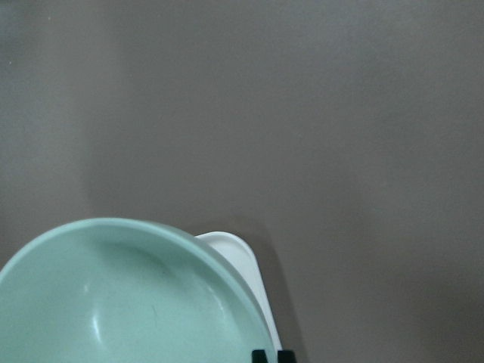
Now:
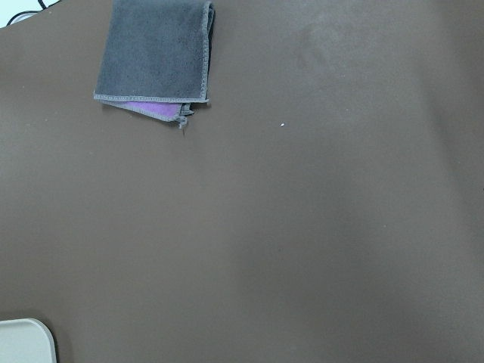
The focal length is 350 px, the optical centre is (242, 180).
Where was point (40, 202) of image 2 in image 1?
[206, 83]
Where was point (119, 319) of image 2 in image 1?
[350, 214]
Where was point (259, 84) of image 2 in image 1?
out of view
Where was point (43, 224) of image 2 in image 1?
[215, 110]
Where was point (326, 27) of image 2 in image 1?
out of view
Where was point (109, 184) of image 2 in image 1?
[311, 36]
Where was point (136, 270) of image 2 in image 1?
[370, 143]
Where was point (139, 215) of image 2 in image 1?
[366, 67]
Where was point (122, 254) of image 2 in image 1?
[345, 126]
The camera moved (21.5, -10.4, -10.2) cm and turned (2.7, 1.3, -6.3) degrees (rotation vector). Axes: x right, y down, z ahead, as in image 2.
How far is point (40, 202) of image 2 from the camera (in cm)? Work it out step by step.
Match in image 1: (206, 83)
Lens distortion: small
Without the rotation = (206, 83) rotated by (-2.7, -1.3, 6.3) degrees = (208, 97)
Shift in x = 208 - 40 = 168 px
Pixels from centre = 208 - 242 = -34 px
Depth = (focal length × move right - pixels from centre × move ahead) / shift = (350 × 21.5 - (-34) × (-10.2)) / 168 = (7525 - 346.8) / 168 = 7178.2 / 168 = 42.7 cm
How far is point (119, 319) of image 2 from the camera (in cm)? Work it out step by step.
Match in image 1: (350, 214)
Lens distortion: small
Without the rotation = (350, 214) rotated by (-2.7, -1.3, 6.3) degrees = (337, 242)
Shift in x = 337 - 119 = 218 px
Pixels from centre = 337 - 242 = 95 px
Depth = (focal length × move right - pixels from centre × move ahead) / shift = (350 × 21.5 - 95 × (-10.2)) / 218 = (7525 - (-969)) / 218 = 8494 / 218 = 39.0 cm
